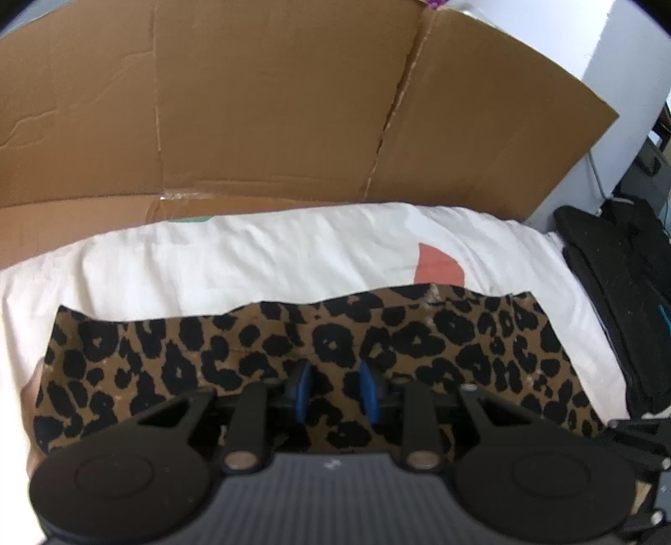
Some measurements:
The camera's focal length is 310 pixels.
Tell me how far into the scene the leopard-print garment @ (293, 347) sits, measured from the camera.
6.0 inches
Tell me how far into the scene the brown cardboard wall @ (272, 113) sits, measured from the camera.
9.0 inches
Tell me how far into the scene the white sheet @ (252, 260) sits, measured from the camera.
8.6 inches
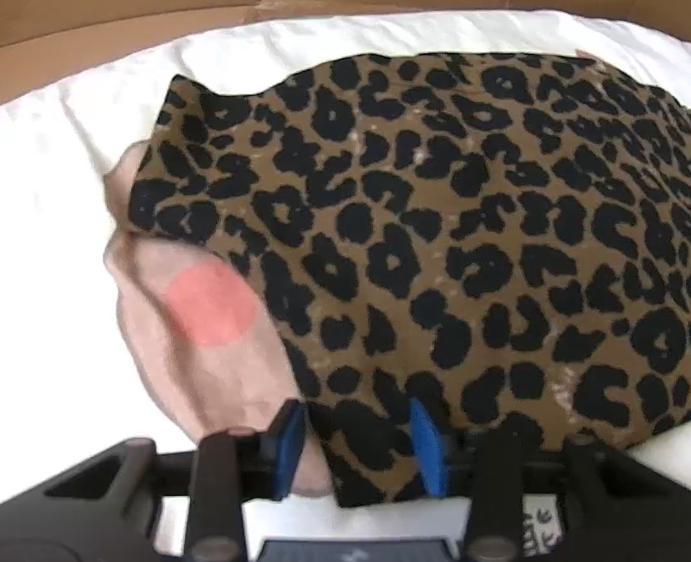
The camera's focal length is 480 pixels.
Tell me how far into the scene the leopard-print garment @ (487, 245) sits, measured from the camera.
6.8 inches
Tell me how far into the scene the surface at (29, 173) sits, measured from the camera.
8.6 inches
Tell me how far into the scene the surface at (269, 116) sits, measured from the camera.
8.8 inches
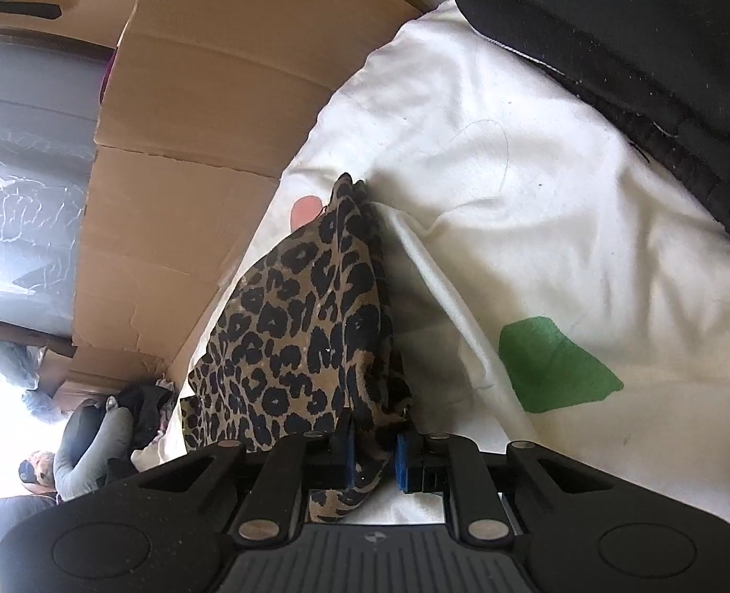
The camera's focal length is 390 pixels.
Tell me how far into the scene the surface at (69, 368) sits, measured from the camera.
24.8 inches
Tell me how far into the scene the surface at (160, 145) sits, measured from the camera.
12.1 inches
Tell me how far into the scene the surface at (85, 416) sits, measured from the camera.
27.6 inches
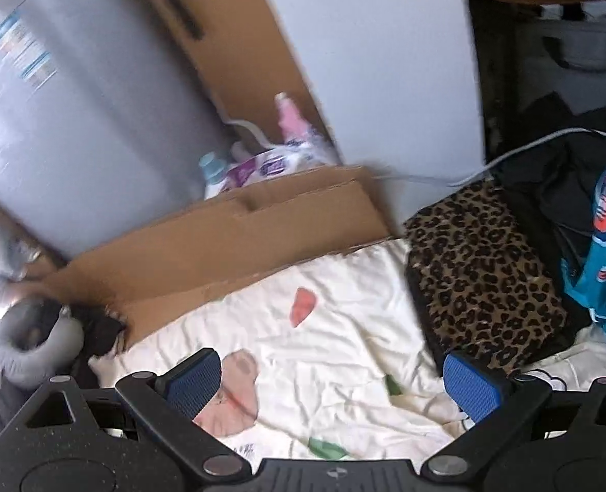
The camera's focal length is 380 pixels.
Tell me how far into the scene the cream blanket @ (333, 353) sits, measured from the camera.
25.5 inches
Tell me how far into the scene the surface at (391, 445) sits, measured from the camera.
20.5 inches
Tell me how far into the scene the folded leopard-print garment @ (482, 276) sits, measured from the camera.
21.0 inches
